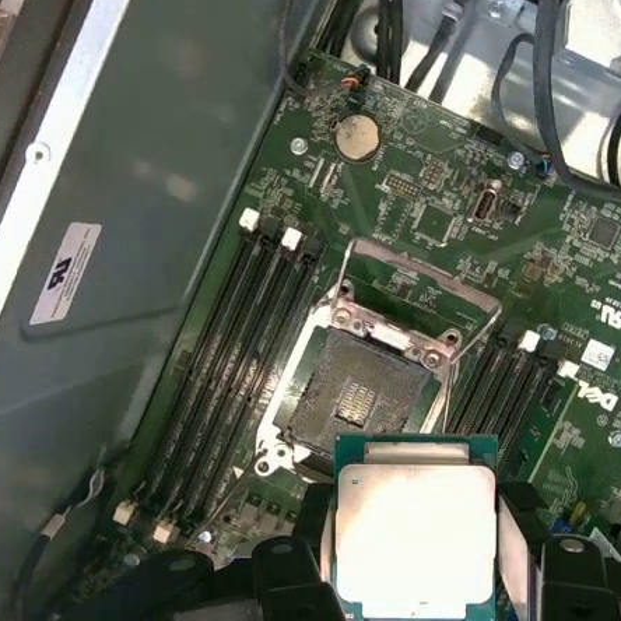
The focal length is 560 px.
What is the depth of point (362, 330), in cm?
26.0
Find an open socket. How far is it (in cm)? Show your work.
Pixel: (360, 390)
Opposite edges: (310, 478), (432, 265)
Size in pixels = sqrt((432 - 310)^2 + (478 - 265)^2) = 245 px
Physical size ≈ 11.7 cm
Distance from the camera = focal length * physical size / size in pixels = 560 * 11.7 / 245 = 26.7 cm
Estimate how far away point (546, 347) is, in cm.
24.5
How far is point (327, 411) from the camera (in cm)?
26.3
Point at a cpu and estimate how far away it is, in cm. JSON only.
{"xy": [414, 523], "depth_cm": 14.8}
